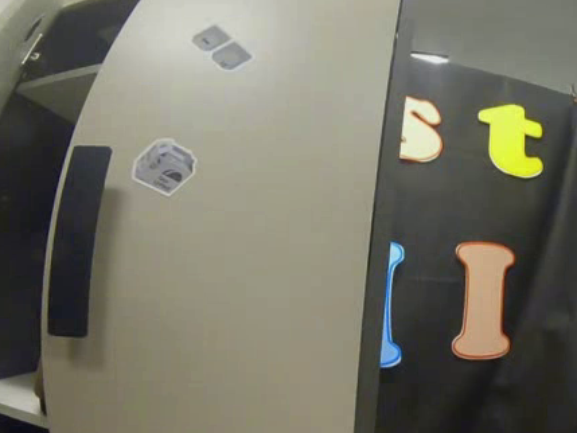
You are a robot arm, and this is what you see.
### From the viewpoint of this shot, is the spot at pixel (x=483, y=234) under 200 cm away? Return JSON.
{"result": true}

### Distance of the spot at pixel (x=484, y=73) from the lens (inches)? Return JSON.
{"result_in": 47.8}

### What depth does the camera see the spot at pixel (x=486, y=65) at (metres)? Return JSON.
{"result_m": 1.262}

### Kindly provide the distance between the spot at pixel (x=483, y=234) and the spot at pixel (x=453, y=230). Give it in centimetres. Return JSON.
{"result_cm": 8.1}

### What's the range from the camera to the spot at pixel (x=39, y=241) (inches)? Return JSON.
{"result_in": 22.9}

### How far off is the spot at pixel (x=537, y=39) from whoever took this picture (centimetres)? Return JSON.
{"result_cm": 121.0}

